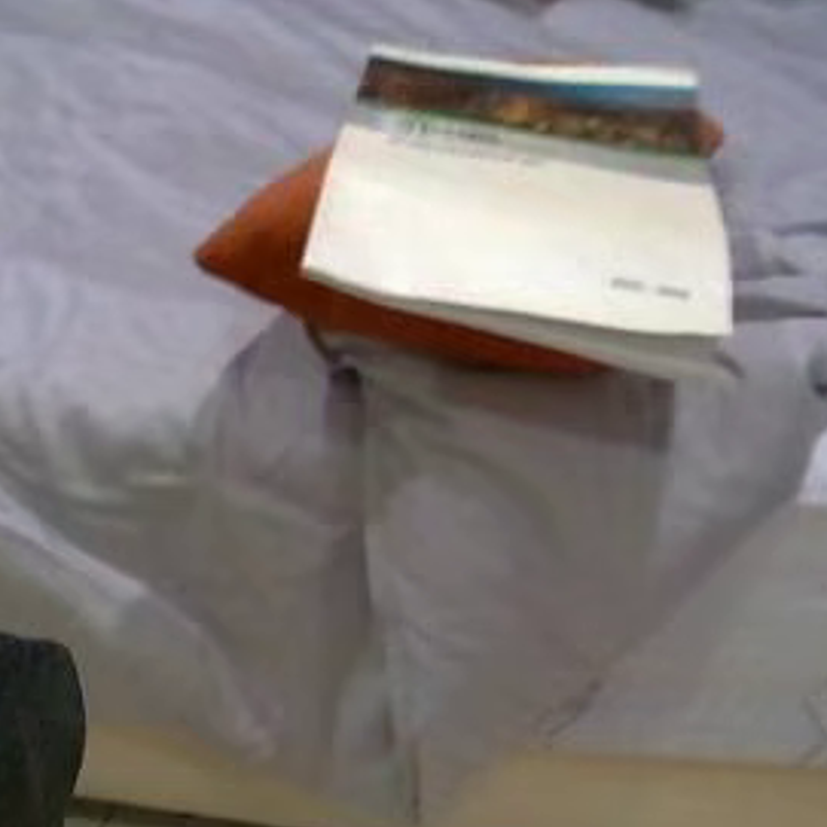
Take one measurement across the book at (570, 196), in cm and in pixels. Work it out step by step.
True span ≈ 19.9 cm
Edges: (340, 135), (726, 239)
Span in pixels = √((726 − 340)² + (239 − 135)²) = 400 px
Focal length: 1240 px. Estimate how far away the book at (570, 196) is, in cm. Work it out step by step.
Depth = focal length × true span ÷ span in pixels = 1240 × 19.9 ÷ 400 = 61.7 cm
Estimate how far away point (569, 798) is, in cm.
82.1
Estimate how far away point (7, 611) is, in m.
0.754
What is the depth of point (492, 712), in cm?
69.3
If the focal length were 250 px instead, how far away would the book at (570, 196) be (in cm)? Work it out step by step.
Depth = focal length × true span ÷ span in pixels = 250 × 19.9 ÷ 400 = 12.4 cm
